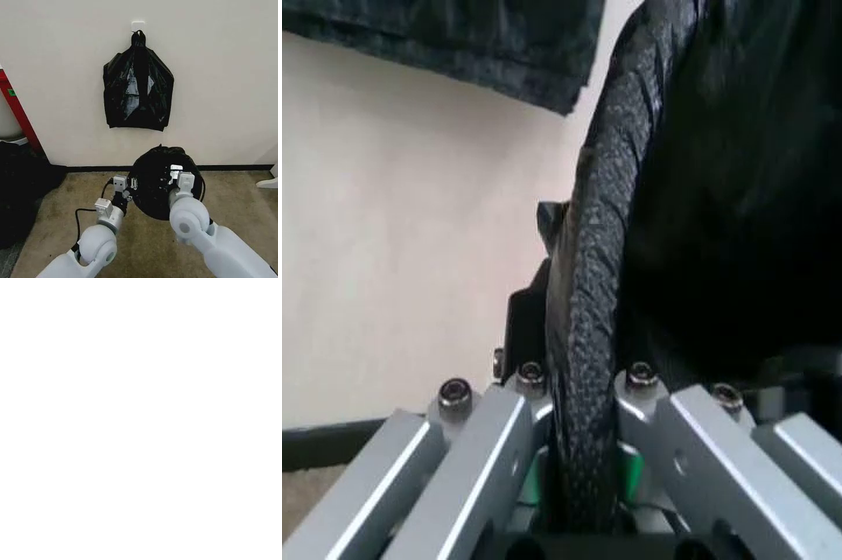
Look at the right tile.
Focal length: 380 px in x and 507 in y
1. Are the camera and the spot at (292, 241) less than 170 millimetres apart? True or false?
False
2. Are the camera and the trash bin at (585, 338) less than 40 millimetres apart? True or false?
False
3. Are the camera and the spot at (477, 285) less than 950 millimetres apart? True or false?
True
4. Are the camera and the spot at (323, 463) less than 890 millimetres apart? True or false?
True
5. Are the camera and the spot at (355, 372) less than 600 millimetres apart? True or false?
True
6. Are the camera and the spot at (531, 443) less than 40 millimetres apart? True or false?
False
